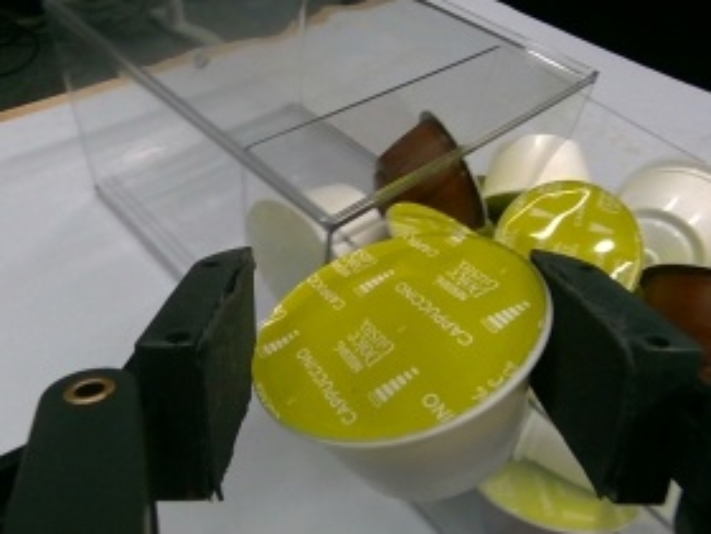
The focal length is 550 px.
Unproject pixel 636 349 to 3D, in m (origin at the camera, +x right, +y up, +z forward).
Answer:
(0.035, -0.010, 0.070)

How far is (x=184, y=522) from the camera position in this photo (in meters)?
0.23

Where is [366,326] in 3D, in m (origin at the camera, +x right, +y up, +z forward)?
(0.002, -0.010, 0.093)

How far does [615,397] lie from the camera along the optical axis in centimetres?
7.3

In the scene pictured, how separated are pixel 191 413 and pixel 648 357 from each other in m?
0.06

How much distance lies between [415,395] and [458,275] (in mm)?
25

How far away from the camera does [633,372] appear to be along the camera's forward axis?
70 mm

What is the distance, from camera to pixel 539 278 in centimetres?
9.3

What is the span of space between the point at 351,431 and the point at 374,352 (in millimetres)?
14

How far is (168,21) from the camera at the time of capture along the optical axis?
0.33 meters

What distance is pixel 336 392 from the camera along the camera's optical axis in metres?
0.09

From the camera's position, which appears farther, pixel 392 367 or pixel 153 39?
pixel 153 39

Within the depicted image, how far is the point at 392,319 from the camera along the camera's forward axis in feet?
0.30

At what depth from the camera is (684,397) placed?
71mm

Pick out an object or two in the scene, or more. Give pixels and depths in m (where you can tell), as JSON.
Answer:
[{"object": "clear plastic box", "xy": [331, 95]}, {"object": "coffee capsule", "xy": [405, 362], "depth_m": 0.085}]
